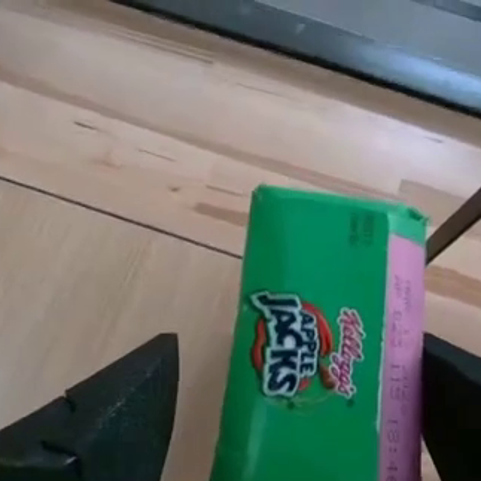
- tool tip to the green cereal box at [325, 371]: 0.022 meters
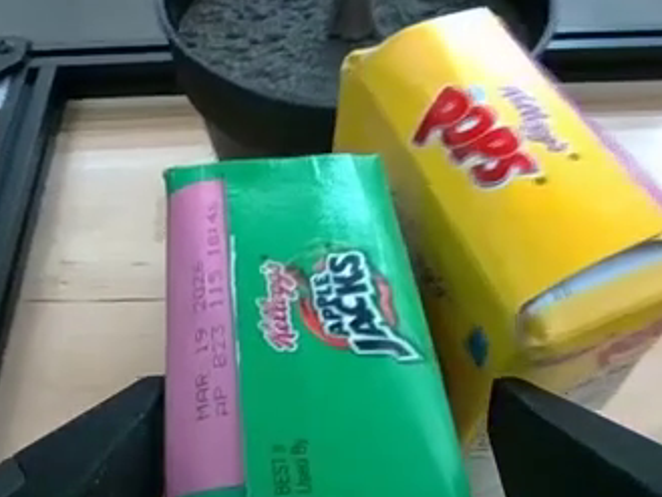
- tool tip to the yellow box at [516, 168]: 0.051 meters
